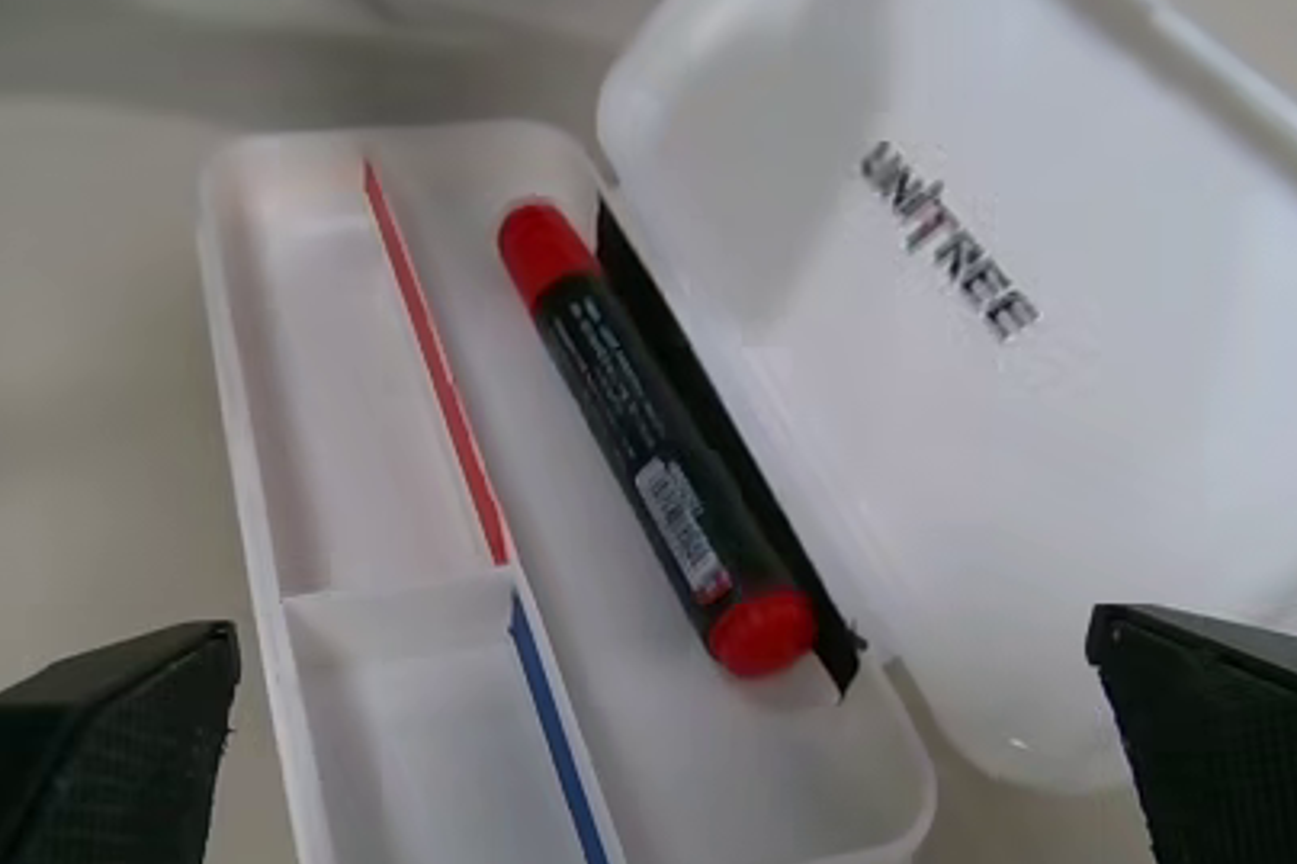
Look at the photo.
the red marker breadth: 0.6 inches
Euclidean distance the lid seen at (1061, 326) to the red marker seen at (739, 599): 2.4 inches
